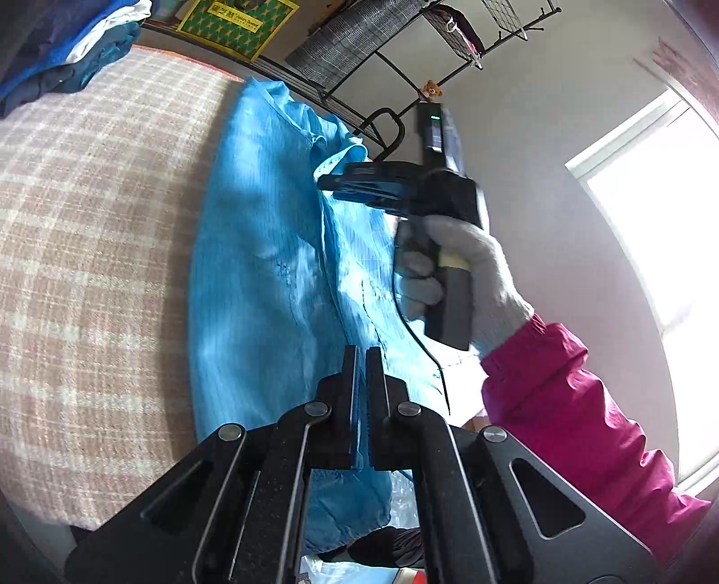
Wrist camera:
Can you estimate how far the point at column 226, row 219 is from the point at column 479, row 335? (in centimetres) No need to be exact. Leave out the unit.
24
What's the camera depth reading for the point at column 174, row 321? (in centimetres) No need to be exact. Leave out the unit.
17
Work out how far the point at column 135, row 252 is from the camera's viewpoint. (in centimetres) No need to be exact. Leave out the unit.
16
